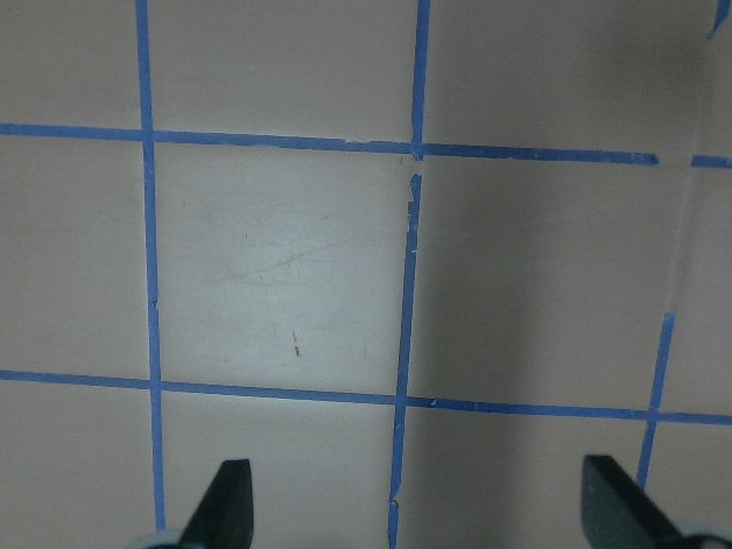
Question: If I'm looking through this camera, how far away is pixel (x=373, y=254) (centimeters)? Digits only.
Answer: 49.4

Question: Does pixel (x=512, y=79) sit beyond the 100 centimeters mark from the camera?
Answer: no

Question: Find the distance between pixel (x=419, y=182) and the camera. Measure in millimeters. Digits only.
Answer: 478

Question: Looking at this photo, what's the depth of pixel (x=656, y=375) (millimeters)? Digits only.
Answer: 505

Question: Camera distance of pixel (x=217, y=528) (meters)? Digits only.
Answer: 0.116

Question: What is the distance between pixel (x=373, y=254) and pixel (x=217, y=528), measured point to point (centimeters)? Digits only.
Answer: 38.7

